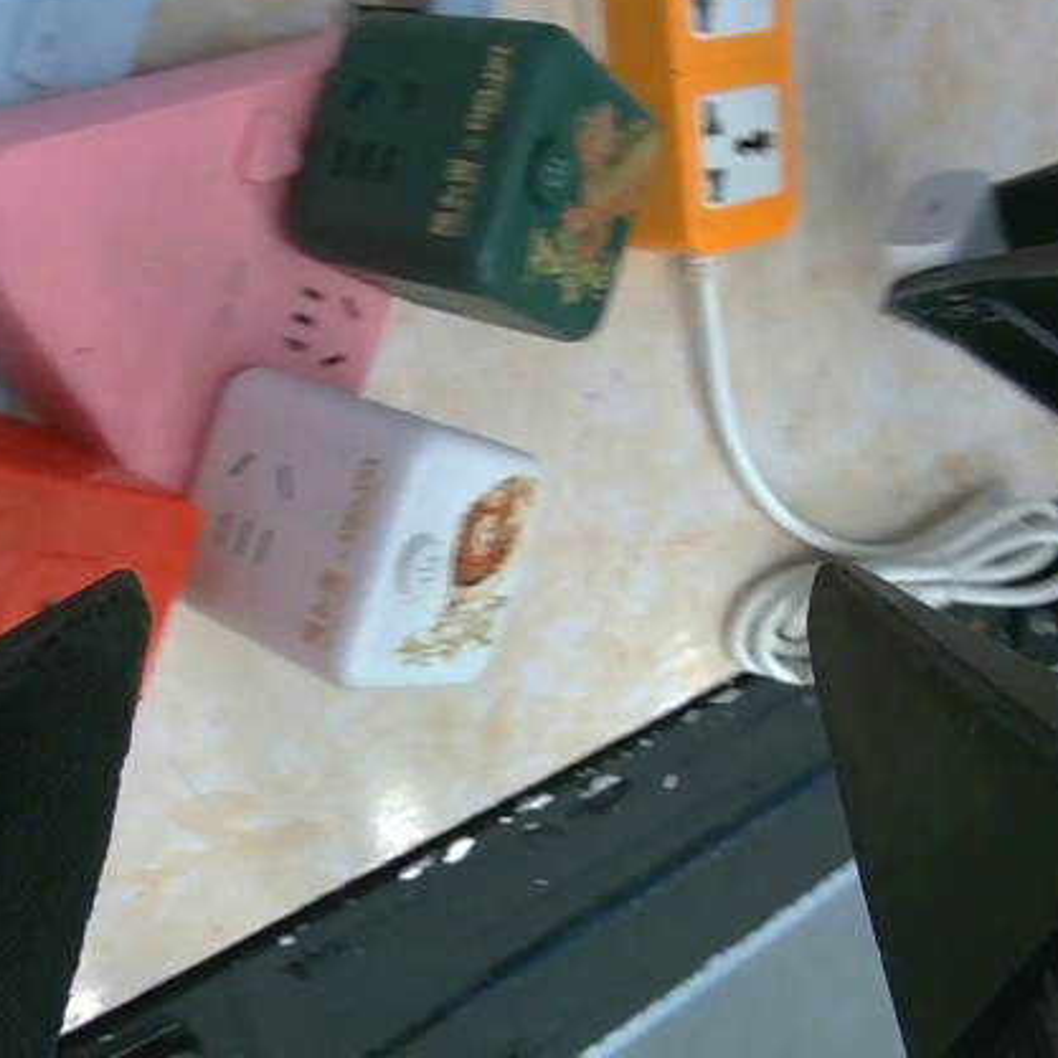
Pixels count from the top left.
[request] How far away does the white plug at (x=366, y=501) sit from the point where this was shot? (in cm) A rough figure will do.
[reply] 22 cm.
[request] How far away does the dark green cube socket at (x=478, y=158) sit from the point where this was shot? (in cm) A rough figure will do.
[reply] 22 cm.
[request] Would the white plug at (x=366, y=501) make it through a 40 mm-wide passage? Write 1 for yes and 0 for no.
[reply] 0
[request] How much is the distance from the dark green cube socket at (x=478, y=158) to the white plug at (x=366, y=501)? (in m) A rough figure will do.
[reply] 0.07 m.
